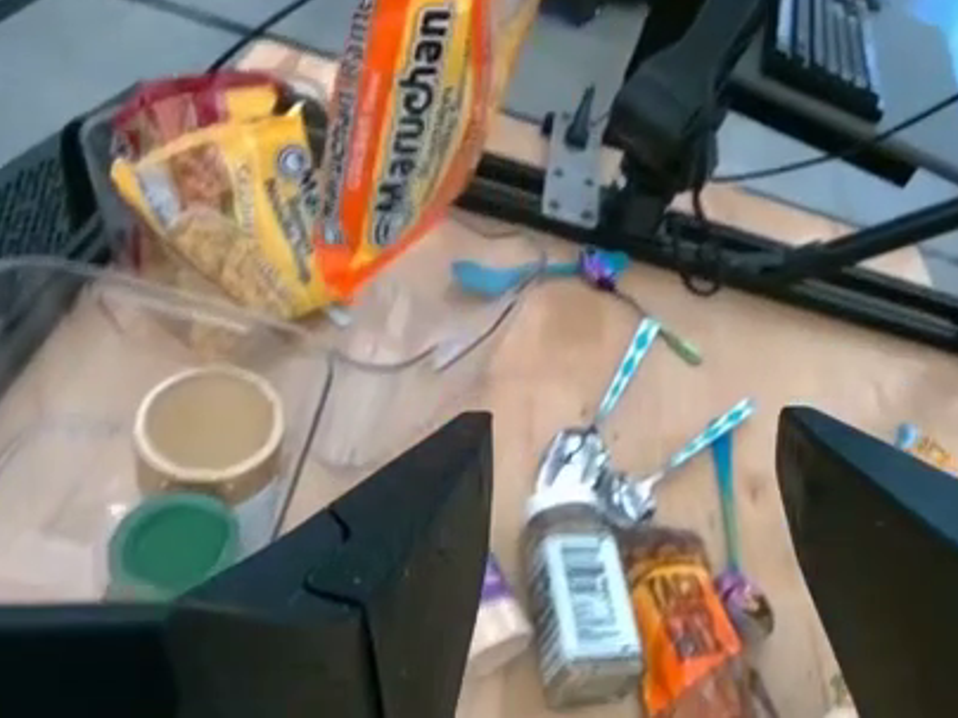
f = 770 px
The straight-line distance between the gripper tips and the yellow ramen packet at (233, 197) is 402mm.
